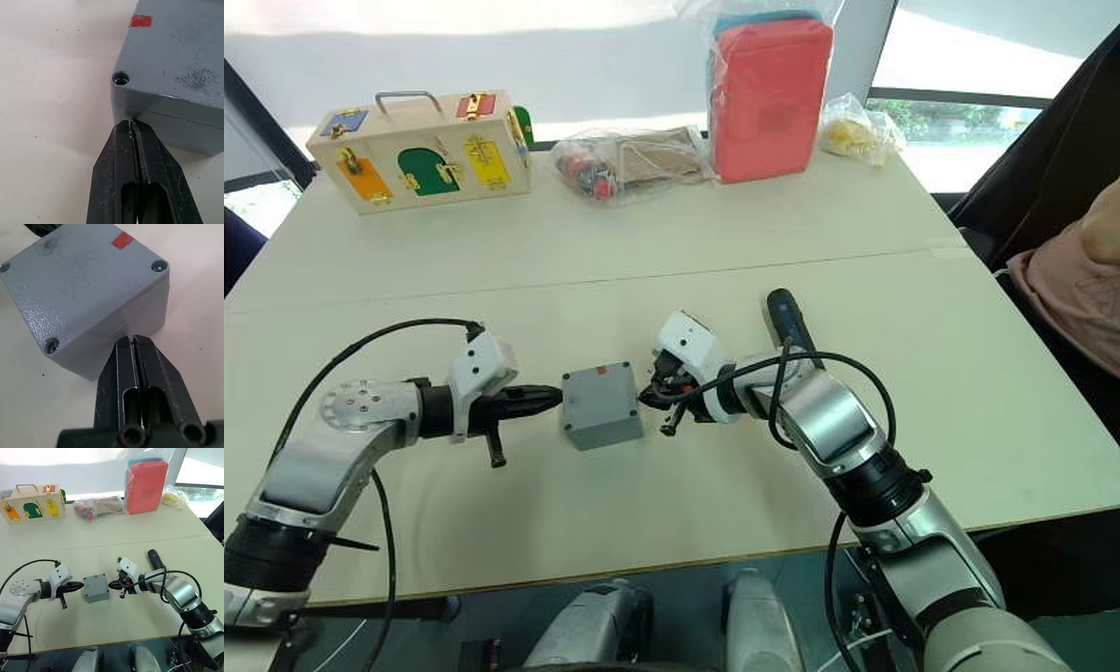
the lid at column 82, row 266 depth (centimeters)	9.0
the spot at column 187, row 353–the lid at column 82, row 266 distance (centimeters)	8.3
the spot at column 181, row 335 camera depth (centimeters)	12.1
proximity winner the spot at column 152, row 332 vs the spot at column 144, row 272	spot at column 144, row 272
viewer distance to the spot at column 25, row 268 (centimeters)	9.8
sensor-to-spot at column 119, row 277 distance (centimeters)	8.3
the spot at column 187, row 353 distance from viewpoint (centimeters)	11.7
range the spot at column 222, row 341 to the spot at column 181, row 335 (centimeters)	2.5
